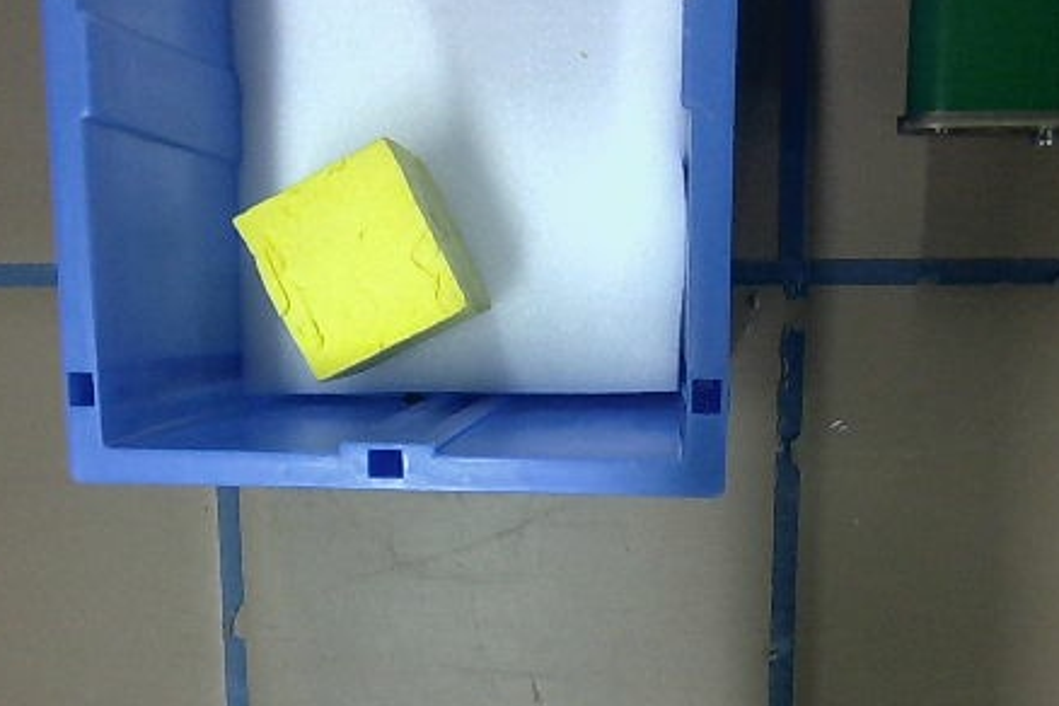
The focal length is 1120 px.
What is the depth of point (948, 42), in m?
0.357
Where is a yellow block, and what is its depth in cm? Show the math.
Position in the image: (359, 250)
Endpoints: (320, 172), (402, 344)
Size in the image = sqrt((402 - 320)^2 + (344 - 172)^2) = 191 px
Physical size ≈ 6.2 cm
Distance from the camera = focal length * physical size / size in the image = 1120 * 6.2 / 191 = 36.4 cm
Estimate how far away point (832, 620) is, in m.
0.459
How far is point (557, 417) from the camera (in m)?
0.403
